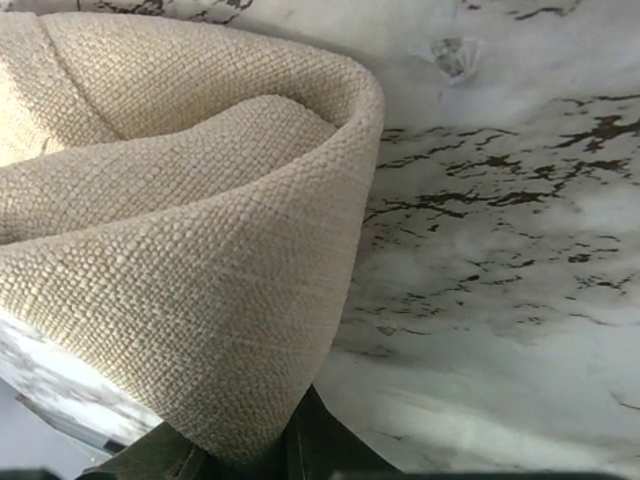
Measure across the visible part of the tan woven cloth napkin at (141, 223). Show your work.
True size ≈ 5.8 cm
Endpoints: (90, 364), (213, 26)
Apparent size = √((213 − 90)² + (364 − 26)²) = 360 px
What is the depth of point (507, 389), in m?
0.123
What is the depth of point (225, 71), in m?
0.087
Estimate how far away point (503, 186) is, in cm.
8.1
